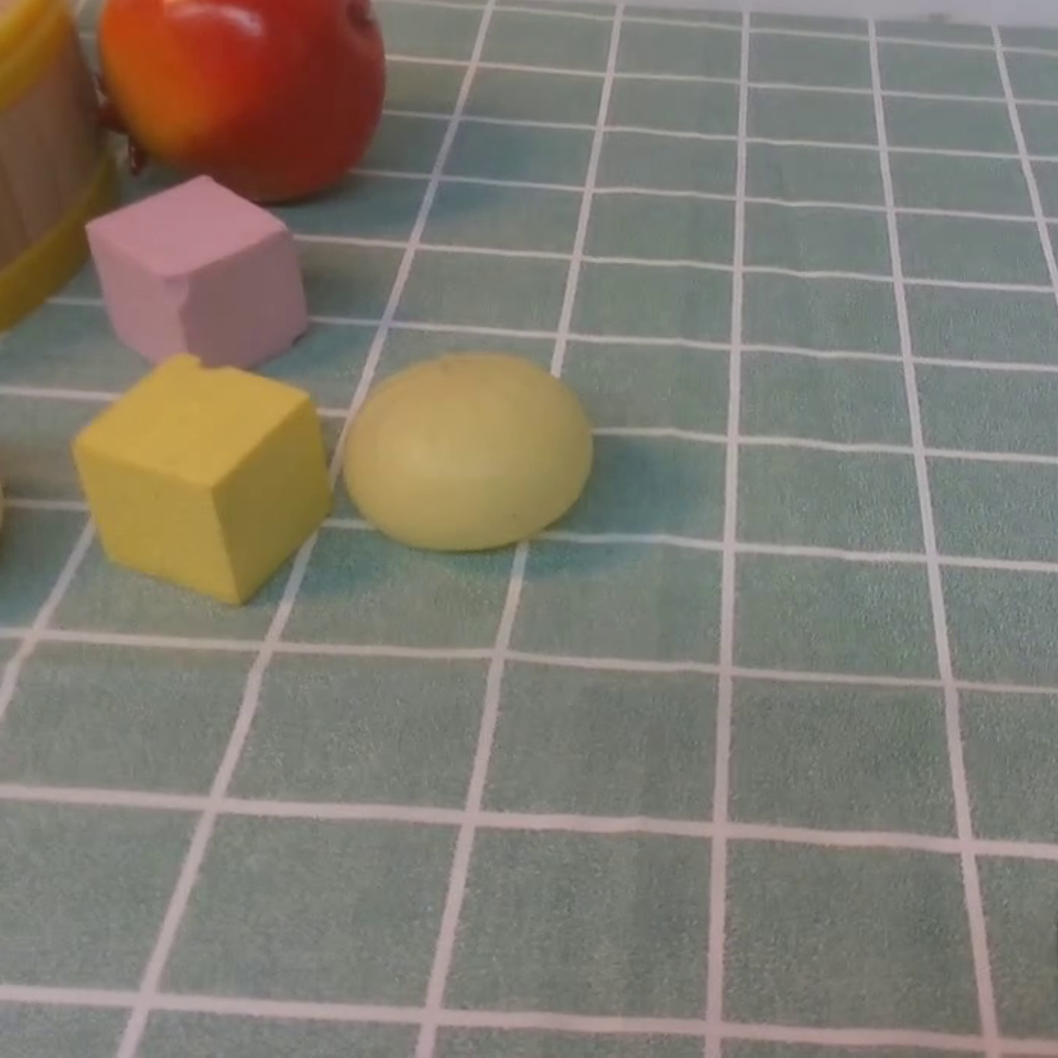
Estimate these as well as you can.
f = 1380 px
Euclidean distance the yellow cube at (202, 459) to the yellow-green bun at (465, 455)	5.3cm
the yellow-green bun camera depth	29.9cm
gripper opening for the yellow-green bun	5.5cm
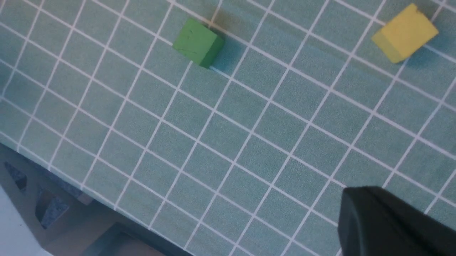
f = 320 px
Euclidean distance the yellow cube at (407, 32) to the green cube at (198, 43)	19.4cm
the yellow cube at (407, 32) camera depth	29.0cm
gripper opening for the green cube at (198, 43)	4.4cm
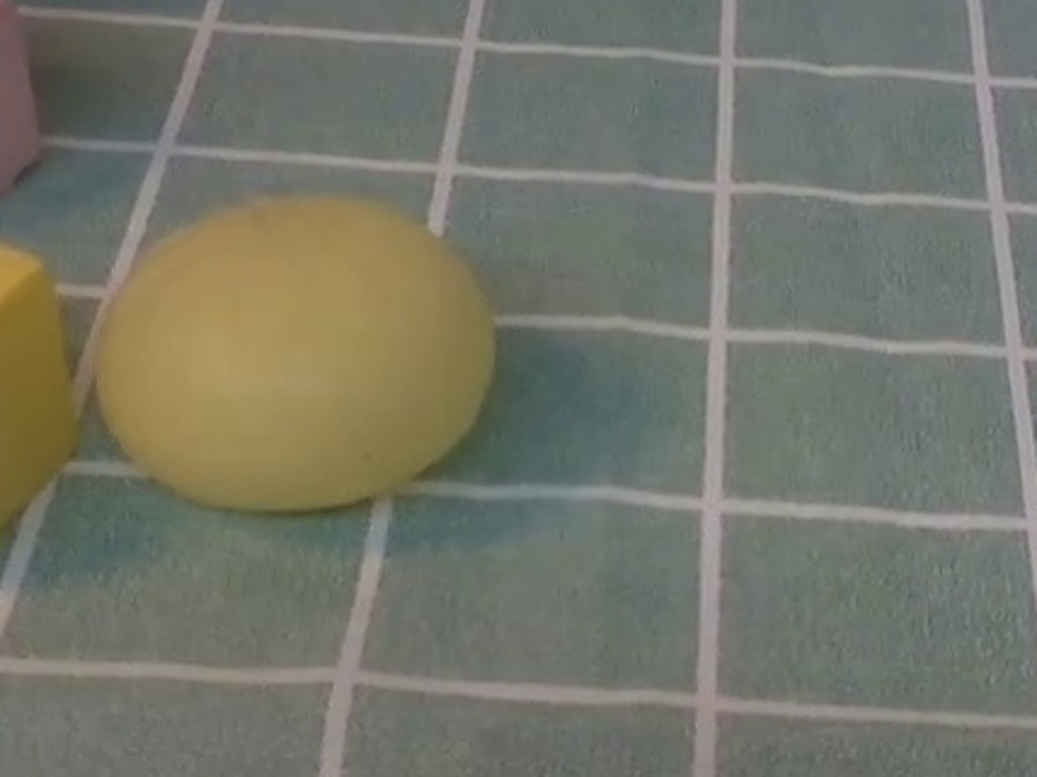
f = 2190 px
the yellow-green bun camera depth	29.9cm
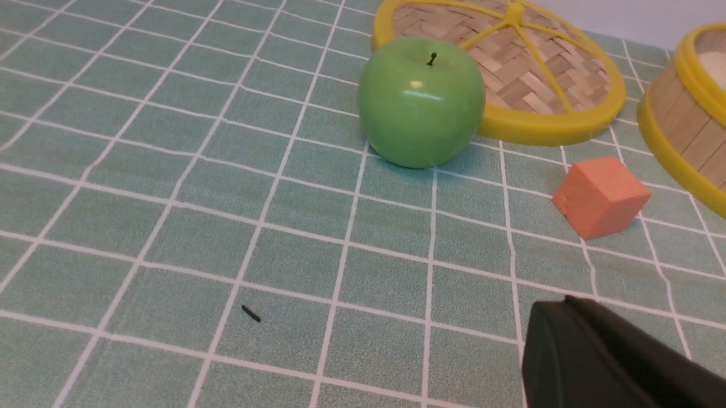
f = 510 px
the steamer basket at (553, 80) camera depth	39.2cm
